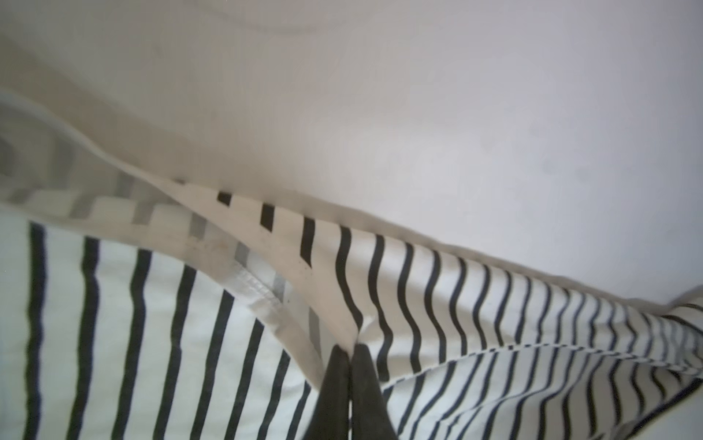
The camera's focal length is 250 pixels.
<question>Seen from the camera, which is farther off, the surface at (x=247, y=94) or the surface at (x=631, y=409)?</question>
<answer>The surface at (x=631, y=409).</answer>
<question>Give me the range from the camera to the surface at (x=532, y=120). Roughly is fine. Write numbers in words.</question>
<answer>Thirteen centimetres.</answer>
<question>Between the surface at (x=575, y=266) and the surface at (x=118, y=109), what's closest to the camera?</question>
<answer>The surface at (x=118, y=109).</answer>
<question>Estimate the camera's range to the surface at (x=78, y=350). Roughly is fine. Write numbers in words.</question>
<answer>Eleven centimetres.</answer>
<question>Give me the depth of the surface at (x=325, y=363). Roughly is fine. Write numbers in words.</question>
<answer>Thirteen centimetres.</answer>
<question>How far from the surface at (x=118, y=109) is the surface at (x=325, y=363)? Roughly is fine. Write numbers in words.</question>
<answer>Fourteen centimetres.</answer>
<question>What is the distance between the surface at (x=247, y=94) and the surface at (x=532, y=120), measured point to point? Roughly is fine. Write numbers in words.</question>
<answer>Fourteen centimetres.</answer>
